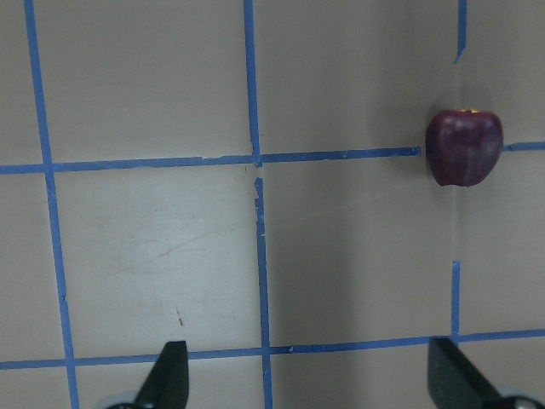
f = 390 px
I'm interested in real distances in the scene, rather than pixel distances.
point (504, 353)–point (37, 119) distance - 25 inches
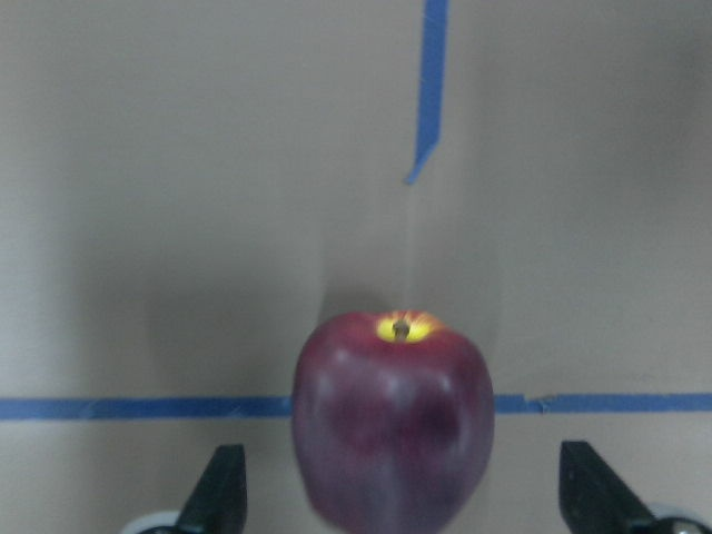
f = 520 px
point (289, 27)–point (350, 238) distance - 3 inches
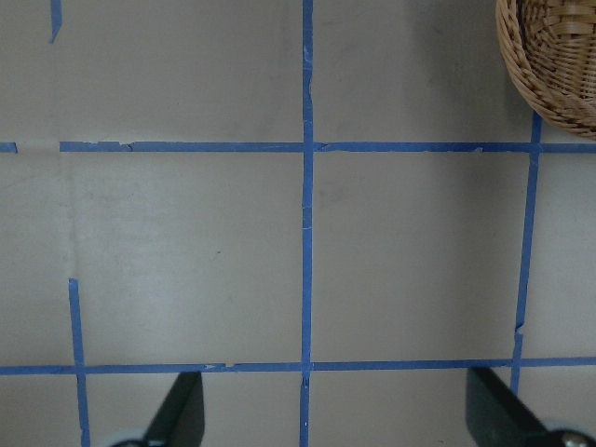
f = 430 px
point (142, 106)–point (185, 141) distance - 2 inches
